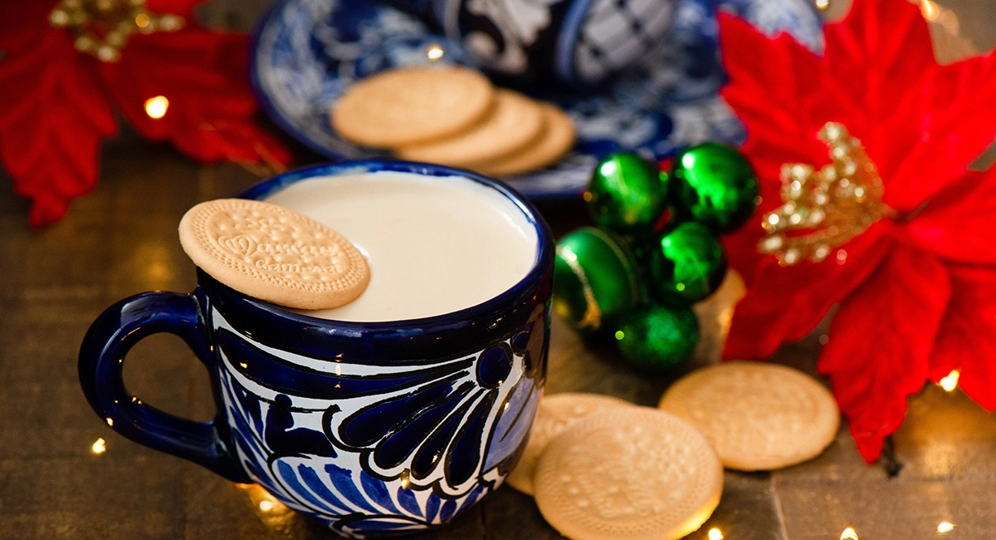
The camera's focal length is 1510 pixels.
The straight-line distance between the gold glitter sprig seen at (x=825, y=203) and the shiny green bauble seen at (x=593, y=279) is 8.4 centimeters.
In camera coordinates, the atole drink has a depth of 44.9 centimeters.
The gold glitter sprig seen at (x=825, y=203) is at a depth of 51.9 centimeters.
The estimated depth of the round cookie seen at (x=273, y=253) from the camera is 42.0 centimeters.
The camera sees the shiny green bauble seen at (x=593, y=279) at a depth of 52.6 centimeters.
